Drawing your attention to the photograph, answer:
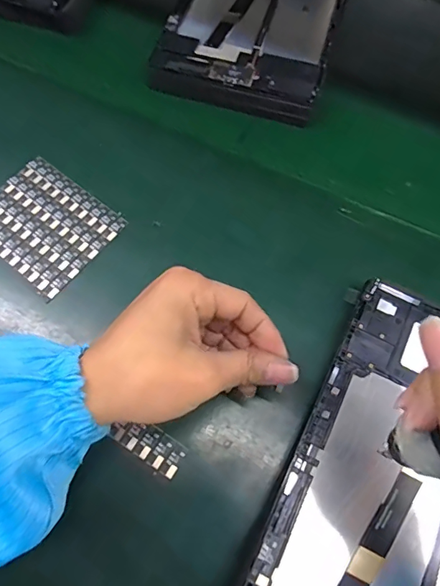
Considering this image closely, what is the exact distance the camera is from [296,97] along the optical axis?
1.215 feet

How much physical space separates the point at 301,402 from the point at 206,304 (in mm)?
122

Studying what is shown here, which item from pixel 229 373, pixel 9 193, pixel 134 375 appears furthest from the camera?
pixel 9 193

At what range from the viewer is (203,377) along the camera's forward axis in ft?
0.744

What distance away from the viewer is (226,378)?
9.35 inches

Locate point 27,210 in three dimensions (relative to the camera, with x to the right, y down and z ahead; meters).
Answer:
(-0.147, -0.063, 0.345)

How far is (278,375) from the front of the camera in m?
0.249

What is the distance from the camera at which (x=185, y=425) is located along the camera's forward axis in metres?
0.301

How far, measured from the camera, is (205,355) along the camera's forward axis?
0.770ft

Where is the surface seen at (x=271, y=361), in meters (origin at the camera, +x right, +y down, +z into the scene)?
(0.028, 0.037, 0.249)

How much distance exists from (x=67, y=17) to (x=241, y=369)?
0.373 m

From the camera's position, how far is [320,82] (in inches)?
14.92

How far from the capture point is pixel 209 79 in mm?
372

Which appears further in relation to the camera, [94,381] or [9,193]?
[9,193]

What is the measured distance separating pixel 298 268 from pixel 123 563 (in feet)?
0.741

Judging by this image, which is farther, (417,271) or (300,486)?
(417,271)

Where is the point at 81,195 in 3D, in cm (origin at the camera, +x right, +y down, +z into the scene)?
(-10.8, -7.7, 35.2)

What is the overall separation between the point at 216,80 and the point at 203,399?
0.894 ft

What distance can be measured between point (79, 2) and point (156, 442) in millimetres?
404

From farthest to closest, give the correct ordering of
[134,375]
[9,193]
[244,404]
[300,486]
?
[9,193], [244,404], [300,486], [134,375]

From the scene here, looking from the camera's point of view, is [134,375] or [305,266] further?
[305,266]

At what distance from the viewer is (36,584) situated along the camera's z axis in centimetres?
26.5

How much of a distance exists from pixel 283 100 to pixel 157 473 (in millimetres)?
301
